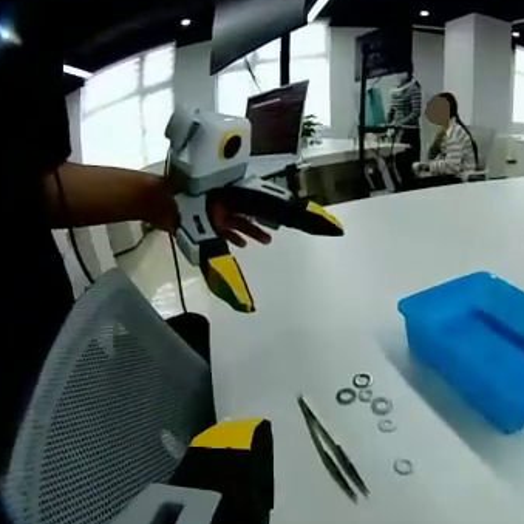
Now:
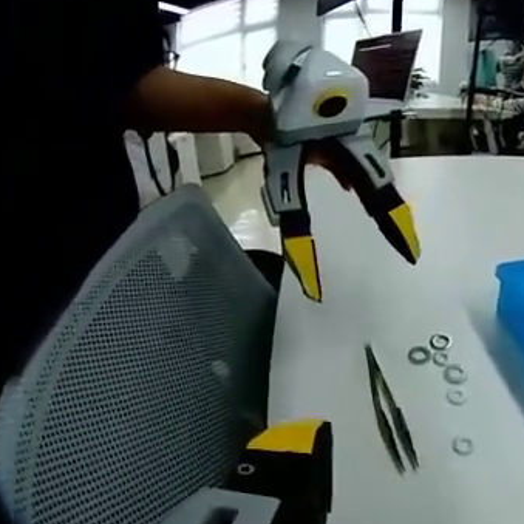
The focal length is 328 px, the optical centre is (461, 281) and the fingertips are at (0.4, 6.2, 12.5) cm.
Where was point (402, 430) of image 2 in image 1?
[346, 464]
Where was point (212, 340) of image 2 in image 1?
[158, 414]
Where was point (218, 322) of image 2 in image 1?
[161, 396]
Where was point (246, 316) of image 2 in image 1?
[185, 389]
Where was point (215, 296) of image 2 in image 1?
[154, 373]
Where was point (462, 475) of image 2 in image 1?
[408, 492]
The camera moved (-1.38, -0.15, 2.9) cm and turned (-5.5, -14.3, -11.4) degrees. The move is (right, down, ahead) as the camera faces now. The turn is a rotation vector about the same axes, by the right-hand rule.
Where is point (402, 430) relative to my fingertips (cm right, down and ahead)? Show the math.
In image 1: (346, 464)
Lens distortion: too large to triangulate
Estimated depth ≈ 21.1 cm
Right of the camera ≈ -4.2 cm
Down from the camera ≈ 10.5 cm
From the fingertips = (right, down, depth) − fingertips = (-4.2, 10.5, 21.1) − (0.4, 6.2, 12.5) = (-4.6, 4.3, 8.6) cm
Between the fingers? no
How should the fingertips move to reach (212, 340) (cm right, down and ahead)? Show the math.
In image 1: (158, 414)
Lens distortion: too large to triangulate
Estimated depth ≈ 21.5 cm
Right of the camera ≈ -21.0 cm
Down from the camera ≈ 5.0 cm
From the fingertips = (right, down, depth) − fingertips = (-21.0, 5.0, 21.5) − (0.4, 6.2, 12.5) = (-21.4, -1.2, 9.0) cm
Between the fingers? no
